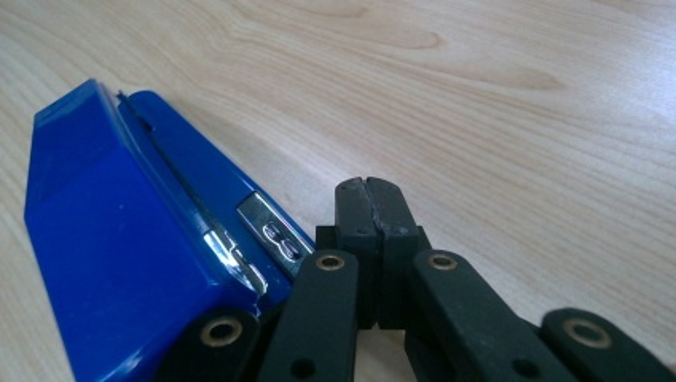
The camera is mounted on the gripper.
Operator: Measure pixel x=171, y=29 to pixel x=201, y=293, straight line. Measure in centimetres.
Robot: 17.5
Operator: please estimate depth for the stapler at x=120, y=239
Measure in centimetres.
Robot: 7.6
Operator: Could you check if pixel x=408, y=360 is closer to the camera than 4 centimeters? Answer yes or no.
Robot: No
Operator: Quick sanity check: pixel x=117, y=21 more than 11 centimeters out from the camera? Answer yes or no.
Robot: Yes
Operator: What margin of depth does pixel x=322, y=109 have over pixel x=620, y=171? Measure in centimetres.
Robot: 3.3
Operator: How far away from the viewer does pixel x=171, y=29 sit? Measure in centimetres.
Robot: 18.7
